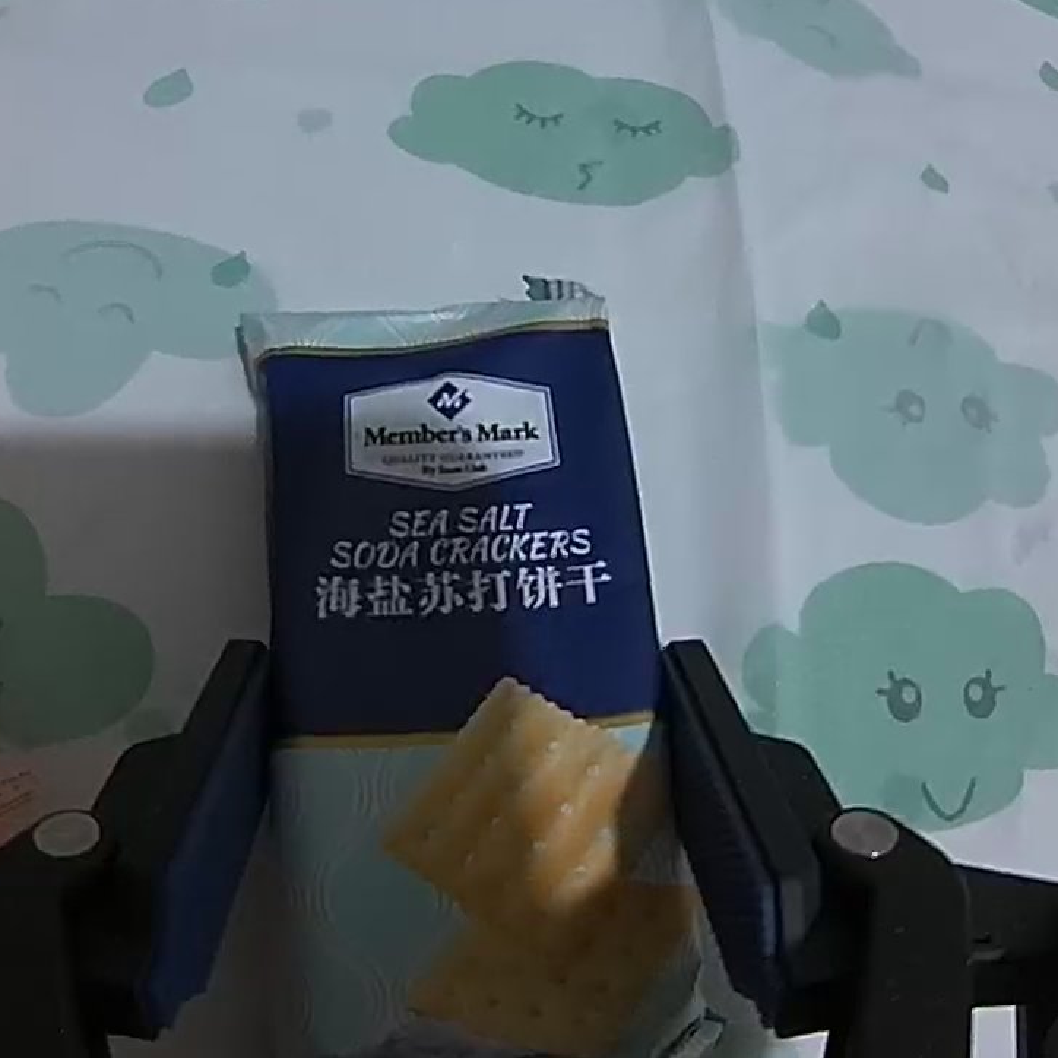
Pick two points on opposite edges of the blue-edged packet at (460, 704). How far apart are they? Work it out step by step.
True size ≈ 4.7 cm
Endpoints: (277, 719), (659, 689)
Size in the image = √((659 - 277)² + (719 - 689)²) = 383 px
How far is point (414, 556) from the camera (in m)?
0.115
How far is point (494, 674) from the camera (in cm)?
10.7
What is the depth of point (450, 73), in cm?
19.0
